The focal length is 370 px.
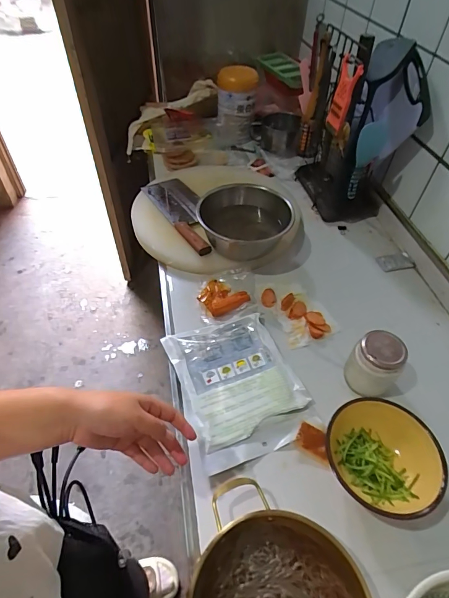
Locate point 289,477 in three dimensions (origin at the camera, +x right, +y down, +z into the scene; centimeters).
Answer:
(10.5, 28.9, 59.1)

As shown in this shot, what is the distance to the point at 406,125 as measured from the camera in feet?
2.705

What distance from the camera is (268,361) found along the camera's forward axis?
0.713 metres

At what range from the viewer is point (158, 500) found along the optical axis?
4.636ft

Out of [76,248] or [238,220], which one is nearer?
[238,220]

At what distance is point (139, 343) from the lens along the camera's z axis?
1.879m

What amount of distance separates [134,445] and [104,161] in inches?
52.60

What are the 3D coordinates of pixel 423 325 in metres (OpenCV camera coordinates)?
(0.428, 0.056, 0.785)

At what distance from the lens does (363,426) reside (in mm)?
609

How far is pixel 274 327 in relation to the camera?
2.621ft

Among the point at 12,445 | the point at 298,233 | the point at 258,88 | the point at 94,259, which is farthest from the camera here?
the point at 94,259

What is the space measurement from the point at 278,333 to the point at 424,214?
1.586ft

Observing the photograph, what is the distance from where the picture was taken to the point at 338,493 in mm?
572

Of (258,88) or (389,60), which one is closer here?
(389,60)

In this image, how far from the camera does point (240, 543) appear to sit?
1.628ft

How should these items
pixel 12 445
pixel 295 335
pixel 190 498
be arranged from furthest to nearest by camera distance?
pixel 295 335, pixel 190 498, pixel 12 445

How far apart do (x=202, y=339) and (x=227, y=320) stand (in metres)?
0.081

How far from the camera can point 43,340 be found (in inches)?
73.47

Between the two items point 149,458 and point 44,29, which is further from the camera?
point 44,29

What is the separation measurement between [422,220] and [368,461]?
2.052ft

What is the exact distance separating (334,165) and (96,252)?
1.578m

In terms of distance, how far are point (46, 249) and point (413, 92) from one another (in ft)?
6.602

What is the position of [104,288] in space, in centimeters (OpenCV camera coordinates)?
(-68.9, -5.9, 210.3)
